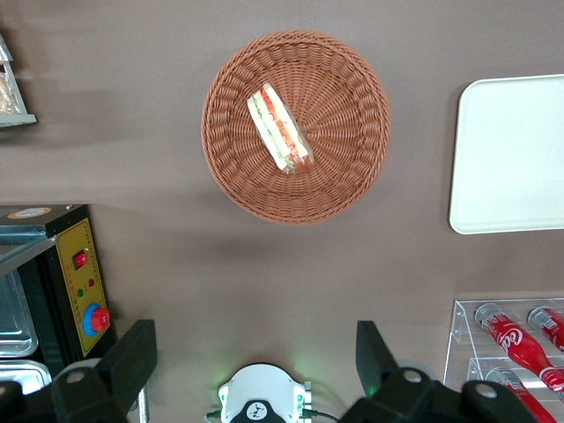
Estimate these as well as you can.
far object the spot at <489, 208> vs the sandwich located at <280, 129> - The spot at <489, 208>
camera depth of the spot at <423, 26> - 53.0 centimetres
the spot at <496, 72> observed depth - 54.9 centimetres
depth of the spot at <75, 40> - 54.2 centimetres
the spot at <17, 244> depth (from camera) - 50.9 centimetres
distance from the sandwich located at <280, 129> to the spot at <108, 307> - 51.6 centimetres
